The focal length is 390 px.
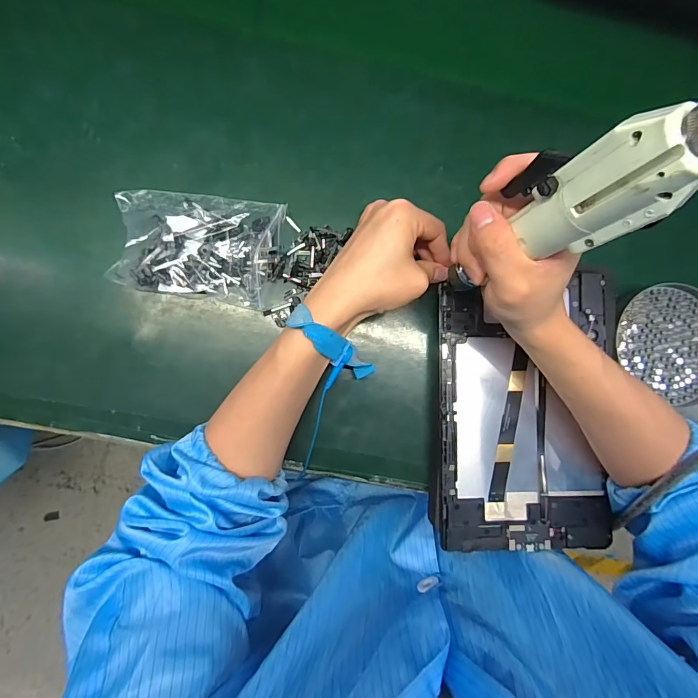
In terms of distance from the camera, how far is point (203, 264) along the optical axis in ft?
1.13

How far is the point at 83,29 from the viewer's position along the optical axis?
0.36 metres

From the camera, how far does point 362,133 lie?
37.0 centimetres

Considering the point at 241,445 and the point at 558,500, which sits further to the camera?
the point at 558,500

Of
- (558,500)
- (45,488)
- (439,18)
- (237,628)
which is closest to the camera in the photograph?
(237,628)

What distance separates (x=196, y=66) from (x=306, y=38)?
10.6cm

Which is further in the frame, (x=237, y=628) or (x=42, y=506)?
(x=42, y=506)

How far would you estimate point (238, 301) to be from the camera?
13.62 inches

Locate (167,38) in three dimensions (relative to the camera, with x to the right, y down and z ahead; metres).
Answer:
(-0.165, -0.284, 0.358)

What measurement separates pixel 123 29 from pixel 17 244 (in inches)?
8.56

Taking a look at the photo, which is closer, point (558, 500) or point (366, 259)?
point (366, 259)

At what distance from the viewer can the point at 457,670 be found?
0.821 ft

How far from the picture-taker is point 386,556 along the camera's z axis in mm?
378

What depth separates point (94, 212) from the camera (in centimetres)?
35.3

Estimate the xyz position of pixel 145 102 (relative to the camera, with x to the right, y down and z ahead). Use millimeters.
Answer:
(-184, -223, 357)

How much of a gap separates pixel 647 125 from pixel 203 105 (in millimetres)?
354

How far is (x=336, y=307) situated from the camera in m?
0.28

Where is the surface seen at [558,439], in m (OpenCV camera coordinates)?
(0.187, 0.081, 0.350)

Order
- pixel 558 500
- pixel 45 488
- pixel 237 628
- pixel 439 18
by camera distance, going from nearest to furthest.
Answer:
pixel 237 628, pixel 558 500, pixel 439 18, pixel 45 488

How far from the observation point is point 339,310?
0.28 meters

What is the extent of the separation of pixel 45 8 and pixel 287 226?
294 millimetres

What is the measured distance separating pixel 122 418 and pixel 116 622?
0.15m

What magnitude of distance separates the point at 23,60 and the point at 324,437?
1.404 ft
